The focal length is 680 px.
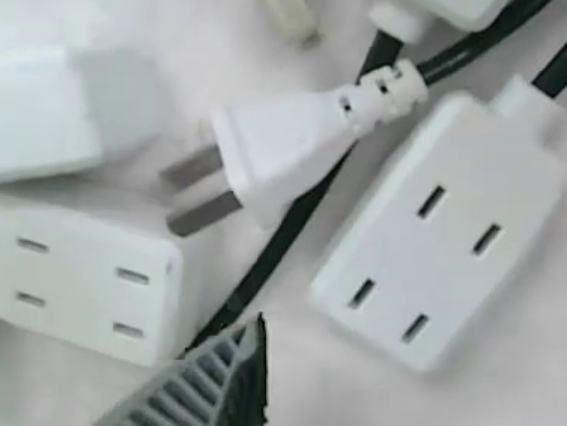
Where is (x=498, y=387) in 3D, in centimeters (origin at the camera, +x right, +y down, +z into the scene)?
(4.8, 3.9, 14.9)

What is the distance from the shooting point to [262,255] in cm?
14.8

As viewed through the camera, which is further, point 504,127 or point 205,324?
point 205,324

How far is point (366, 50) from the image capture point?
0.134m

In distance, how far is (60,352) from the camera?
0.556ft

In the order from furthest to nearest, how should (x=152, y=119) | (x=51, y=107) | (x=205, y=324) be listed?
(x=205, y=324), (x=152, y=119), (x=51, y=107)

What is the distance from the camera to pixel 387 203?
0.124 metres

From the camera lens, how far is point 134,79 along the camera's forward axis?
13.1 centimetres

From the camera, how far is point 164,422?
0.314ft

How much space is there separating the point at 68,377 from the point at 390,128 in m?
0.101

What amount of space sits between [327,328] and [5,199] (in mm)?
73

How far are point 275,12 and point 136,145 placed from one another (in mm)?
36

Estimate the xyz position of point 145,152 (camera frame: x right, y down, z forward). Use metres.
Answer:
(-0.030, -0.013, 0.150)

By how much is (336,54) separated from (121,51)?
0.041 metres

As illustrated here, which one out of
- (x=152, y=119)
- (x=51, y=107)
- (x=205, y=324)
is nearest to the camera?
(x=51, y=107)

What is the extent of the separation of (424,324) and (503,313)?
24mm

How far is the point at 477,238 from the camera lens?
0.404 feet

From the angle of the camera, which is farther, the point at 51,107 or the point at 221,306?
the point at 221,306

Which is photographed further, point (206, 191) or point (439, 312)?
point (206, 191)

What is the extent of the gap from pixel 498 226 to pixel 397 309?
0.024 m

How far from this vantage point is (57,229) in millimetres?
135

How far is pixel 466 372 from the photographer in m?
0.150

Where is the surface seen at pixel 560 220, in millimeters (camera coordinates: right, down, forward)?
(56, 2, 136)
